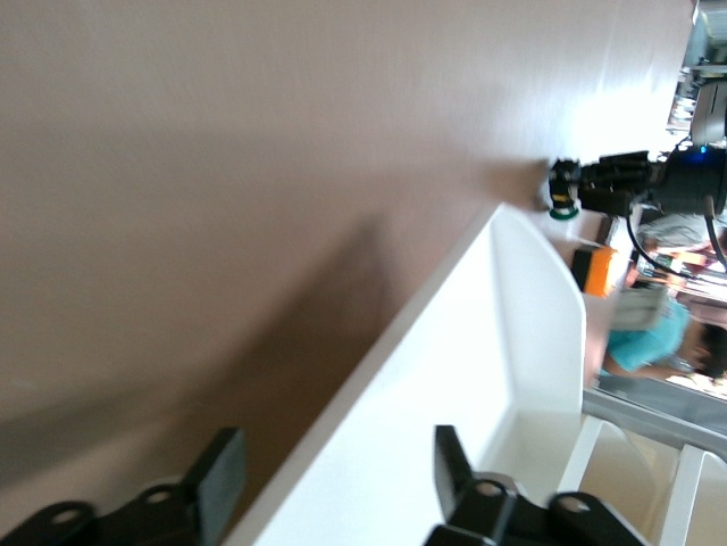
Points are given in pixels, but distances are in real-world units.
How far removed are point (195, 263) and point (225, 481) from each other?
0.103 metres

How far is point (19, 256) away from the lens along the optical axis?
14.9 centimetres

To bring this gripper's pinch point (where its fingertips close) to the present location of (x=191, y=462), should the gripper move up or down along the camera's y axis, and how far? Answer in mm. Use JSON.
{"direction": "down", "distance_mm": 36}

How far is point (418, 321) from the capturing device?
219 millimetres

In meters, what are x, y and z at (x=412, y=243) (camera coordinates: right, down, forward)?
(0.036, -0.027, 0.348)

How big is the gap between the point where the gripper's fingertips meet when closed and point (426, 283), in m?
0.102

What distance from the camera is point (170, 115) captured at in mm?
176

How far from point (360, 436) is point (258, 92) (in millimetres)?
189

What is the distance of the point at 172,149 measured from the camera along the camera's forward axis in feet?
0.591

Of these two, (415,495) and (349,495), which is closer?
(349,495)

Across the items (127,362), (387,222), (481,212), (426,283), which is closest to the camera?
(127,362)

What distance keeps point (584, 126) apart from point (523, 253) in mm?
432

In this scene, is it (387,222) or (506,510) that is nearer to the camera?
(506,510)

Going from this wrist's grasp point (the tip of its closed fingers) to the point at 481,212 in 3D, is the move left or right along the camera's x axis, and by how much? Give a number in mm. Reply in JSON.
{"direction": "right", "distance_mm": 81}

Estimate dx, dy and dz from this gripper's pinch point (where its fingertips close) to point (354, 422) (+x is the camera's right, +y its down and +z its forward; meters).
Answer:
(0.005, 0.002, 0.033)

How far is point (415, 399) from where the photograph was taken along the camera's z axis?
29.2 cm

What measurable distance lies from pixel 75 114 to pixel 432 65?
0.231 metres

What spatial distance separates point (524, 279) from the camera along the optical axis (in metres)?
0.331

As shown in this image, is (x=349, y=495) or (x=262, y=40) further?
(x=349, y=495)

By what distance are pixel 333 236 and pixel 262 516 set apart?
0.521 ft

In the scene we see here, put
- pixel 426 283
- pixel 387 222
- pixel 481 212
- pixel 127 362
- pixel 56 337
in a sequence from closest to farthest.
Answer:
pixel 56 337
pixel 127 362
pixel 426 283
pixel 481 212
pixel 387 222

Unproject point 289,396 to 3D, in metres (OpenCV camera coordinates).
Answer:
(-0.050, 0.075, 0.280)

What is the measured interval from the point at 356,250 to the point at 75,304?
0.547 feet

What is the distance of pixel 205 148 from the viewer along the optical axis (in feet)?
0.627

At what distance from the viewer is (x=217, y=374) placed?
9.08 inches

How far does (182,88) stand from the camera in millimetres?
177

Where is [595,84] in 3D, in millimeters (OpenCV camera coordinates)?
(326, -275, 622)
